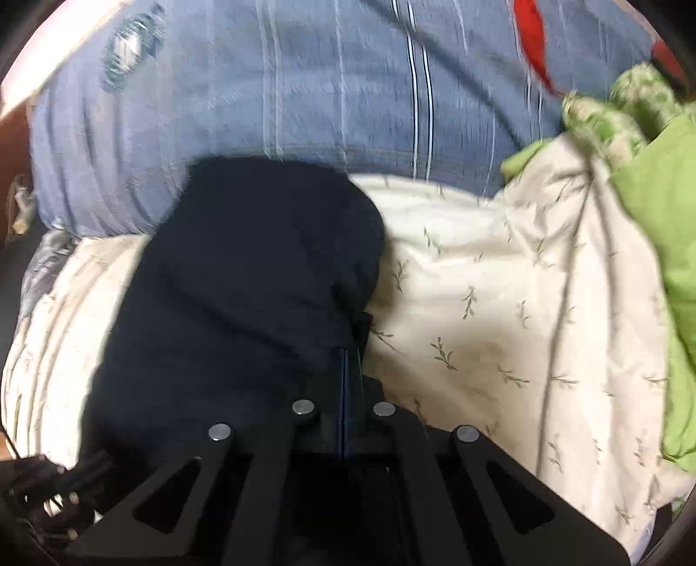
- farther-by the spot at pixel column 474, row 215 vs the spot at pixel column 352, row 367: 116 mm
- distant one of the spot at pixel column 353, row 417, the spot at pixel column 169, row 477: The spot at pixel column 353, row 417
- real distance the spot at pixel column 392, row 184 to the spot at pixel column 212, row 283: 193 mm
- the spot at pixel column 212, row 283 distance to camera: 162 mm
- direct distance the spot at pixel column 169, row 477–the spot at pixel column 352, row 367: 80 mm
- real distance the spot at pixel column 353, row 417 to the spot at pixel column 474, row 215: 214 mm
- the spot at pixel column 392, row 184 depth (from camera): 255 mm
